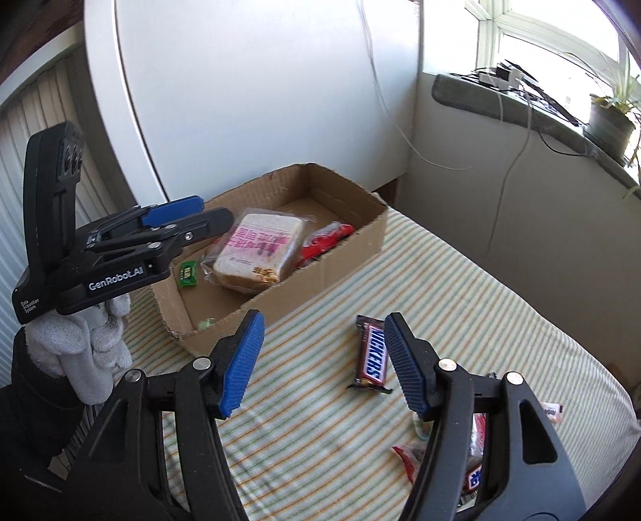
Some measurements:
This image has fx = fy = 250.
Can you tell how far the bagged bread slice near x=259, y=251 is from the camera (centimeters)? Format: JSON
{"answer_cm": 25.2}
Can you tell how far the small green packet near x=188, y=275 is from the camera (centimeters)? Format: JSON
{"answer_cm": 26.9}
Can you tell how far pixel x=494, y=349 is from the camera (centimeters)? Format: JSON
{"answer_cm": 19.7}
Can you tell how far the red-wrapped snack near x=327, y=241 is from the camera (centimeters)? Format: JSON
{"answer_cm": 23.3}
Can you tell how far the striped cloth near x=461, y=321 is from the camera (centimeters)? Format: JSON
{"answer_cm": 22.6}
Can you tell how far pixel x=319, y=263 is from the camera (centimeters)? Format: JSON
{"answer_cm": 21.7}
